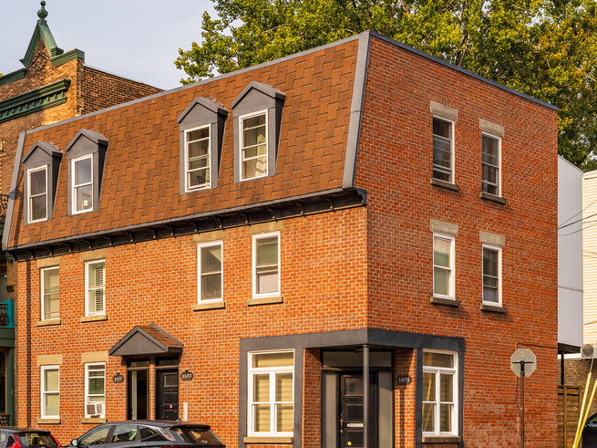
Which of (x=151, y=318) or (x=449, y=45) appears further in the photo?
(x=449, y=45)

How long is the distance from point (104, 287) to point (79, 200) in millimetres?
2807

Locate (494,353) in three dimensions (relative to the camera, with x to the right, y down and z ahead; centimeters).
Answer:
(488, 322, 2686)

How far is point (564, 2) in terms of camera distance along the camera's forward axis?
1882 inches

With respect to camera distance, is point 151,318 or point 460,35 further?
point 460,35

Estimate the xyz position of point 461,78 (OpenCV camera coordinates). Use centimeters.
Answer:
(405, -360, 2694)

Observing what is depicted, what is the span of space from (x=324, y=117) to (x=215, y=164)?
3565 mm

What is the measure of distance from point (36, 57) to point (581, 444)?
21.6 m

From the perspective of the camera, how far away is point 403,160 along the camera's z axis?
2480 centimetres

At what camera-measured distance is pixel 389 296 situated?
23946mm

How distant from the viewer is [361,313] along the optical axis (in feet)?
76.5

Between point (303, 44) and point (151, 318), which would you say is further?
point (303, 44)

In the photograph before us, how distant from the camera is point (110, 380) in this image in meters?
28.8

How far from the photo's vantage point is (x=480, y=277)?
87.9 feet

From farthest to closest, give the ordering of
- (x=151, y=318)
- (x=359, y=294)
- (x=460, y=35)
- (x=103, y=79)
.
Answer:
(x=460, y=35), (x=103, y=79), (x=151, y=318), (x=359, y=294)

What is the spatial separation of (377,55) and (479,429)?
9.27 meters

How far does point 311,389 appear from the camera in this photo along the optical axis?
954 inches

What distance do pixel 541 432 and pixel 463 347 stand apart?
168 inches

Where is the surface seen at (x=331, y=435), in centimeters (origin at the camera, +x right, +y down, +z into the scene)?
(75, 482, 2446)

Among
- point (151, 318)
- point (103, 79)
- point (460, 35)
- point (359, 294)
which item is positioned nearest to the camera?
point (359, 294)

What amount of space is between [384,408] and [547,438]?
20.1ft

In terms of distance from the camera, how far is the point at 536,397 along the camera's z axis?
2823cm

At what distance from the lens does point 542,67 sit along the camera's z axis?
45763mm
